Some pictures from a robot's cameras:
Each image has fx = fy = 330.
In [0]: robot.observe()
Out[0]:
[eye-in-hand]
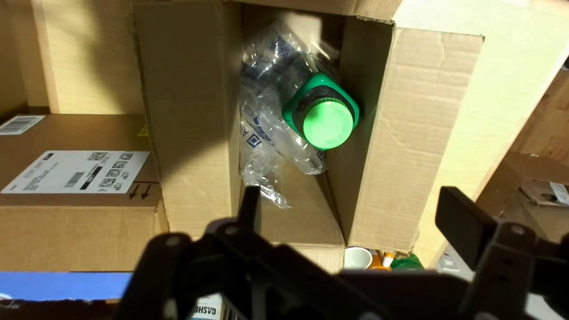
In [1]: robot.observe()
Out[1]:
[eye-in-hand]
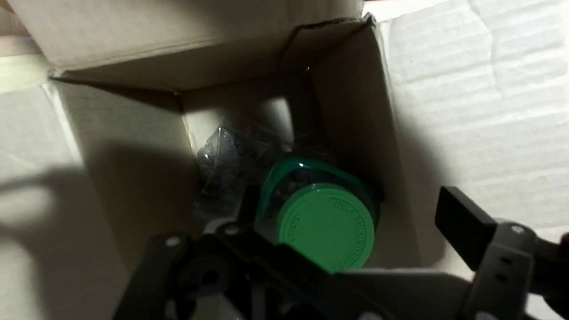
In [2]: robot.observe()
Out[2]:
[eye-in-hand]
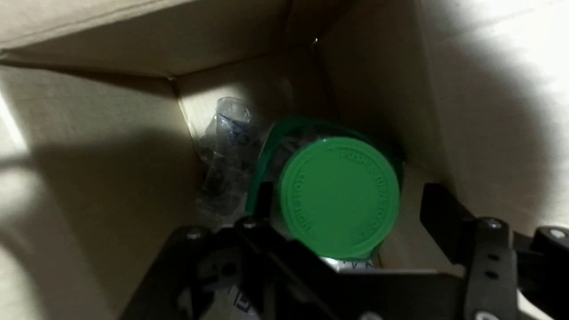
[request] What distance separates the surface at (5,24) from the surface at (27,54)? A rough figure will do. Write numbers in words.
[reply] Seventeen millimetres
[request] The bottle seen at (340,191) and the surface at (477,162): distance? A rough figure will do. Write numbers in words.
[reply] Fifty-nine millimetres
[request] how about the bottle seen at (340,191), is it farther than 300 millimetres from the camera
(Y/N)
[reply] N
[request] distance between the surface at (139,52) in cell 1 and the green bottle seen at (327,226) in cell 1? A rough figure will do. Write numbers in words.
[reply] One hundred thirty-six millimetres
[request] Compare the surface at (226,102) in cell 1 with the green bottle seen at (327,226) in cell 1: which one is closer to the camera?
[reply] The green bottle seen at (327,226) in cell 1
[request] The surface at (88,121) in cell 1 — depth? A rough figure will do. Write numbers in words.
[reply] One hundred eighty-one millimetres
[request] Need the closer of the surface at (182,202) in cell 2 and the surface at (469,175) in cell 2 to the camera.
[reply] The surface at (469,175) in cell 2
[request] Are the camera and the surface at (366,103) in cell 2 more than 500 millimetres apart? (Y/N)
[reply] N
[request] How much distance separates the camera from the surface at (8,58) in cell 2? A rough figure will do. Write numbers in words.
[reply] One hundred thirty-eight millimetres
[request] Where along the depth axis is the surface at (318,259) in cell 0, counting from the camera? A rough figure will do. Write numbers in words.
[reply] Four hundred forty-eight millimetres
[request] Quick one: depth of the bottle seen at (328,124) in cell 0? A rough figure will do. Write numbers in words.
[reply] Three hundred seventy millimetres
